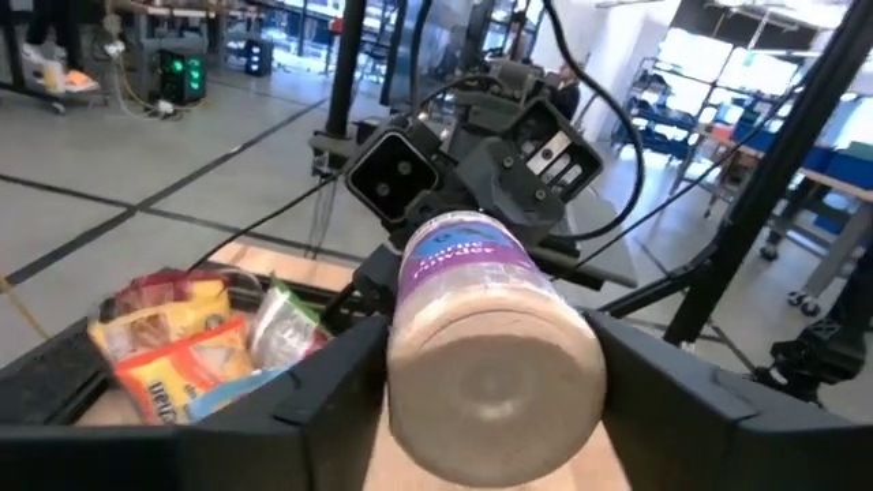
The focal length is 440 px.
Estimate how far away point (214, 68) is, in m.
4.950
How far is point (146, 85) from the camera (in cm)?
391.1
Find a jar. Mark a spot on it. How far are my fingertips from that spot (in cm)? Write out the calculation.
Where the fingertips would meet: pixel (481, 327), depth ≈ 11.0 cm
Jar: pixel (476, 285), depth ≈ 9.0 cm
Forward = object depth − fingertip depth = 9.0 − 11.0 = -2.0 cm
Right of the fingertips ≈ -0.3 cm
Down from the fingertips ≈ -1.2 cm
Distance = √(forward² + right² + down²) = √((-2.0)² + (-0.3)² + (-1.2)²) = 2.4 cm
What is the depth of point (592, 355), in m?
0.086
